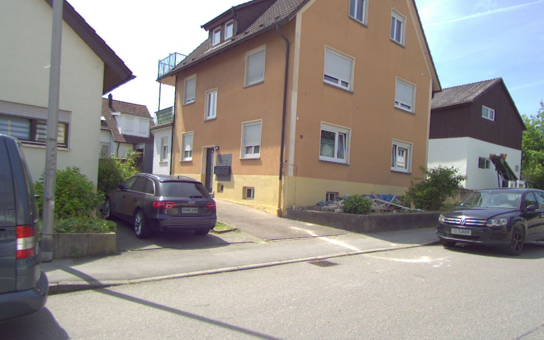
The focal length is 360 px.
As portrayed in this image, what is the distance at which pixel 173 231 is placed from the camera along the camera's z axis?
347 inches

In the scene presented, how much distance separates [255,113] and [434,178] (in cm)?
750

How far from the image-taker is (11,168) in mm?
3123

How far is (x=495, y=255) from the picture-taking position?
8.64 m

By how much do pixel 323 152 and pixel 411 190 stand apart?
4458mm

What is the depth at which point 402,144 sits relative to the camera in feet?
59.7

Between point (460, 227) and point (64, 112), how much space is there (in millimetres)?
10657

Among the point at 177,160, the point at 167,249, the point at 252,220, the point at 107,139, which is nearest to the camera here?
the point at 167,249

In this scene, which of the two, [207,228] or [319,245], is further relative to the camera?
[207,228]

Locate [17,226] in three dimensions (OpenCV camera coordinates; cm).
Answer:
(-224, 48, 301)

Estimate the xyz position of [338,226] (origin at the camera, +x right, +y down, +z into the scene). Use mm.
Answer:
(2062, 1700, 11487)

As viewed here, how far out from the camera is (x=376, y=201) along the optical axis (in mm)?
13924

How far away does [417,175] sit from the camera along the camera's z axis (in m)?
15.7

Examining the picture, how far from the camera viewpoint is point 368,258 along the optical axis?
25.4ft

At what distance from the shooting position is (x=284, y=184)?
1276 cm

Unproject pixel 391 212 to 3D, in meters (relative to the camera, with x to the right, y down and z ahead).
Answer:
(3.89, 1.34, 12.07)

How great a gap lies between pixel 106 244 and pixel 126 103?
37.6 meters

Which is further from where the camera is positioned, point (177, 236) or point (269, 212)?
point (269, 212)

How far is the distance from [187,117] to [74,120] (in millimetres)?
8900

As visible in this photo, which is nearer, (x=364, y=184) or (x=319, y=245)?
(x=319, y=245)

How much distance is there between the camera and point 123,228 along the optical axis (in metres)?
8.75

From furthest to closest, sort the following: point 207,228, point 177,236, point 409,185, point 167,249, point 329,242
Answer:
1. point 409,185
2. point 207,228
3. point 329,242
4. point 177,236
5. point 167,249

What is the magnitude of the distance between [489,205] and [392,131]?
26.3 feet
